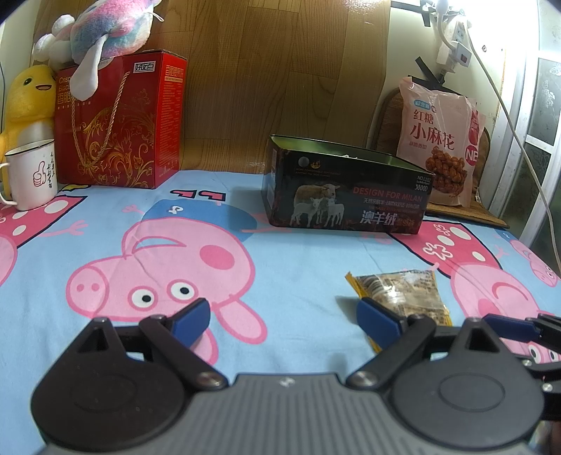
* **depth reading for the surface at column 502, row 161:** 53 cm
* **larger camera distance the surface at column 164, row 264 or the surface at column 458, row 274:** the surface at column 458, row 274
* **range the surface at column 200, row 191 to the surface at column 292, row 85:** 25 cm
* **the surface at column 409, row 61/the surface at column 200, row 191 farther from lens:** the surface at column 409, row 61
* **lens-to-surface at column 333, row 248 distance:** 26 cm
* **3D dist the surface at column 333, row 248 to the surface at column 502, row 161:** 66 cm
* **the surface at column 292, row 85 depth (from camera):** 41 cm
